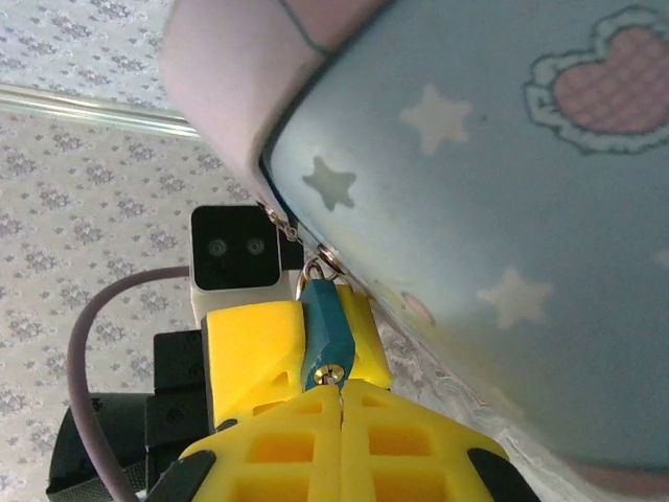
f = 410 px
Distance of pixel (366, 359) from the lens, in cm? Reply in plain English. Maybe 12.0 centimetres.
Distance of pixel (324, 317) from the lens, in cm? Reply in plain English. Maybe 10.3 centimetres.
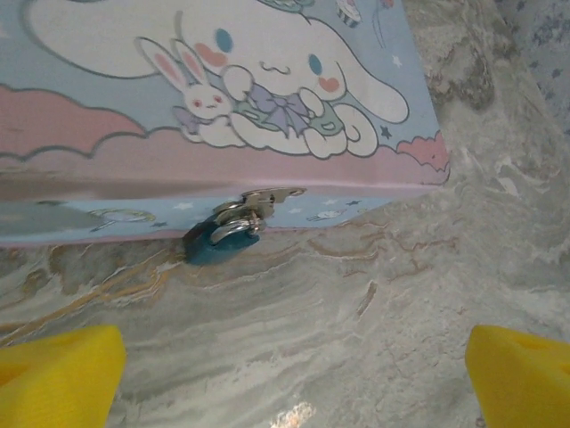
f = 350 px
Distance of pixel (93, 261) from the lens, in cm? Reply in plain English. Maybe 13.5 centimetres.
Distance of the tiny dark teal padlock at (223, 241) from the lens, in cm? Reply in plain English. Maybe 13.5 centimetres.
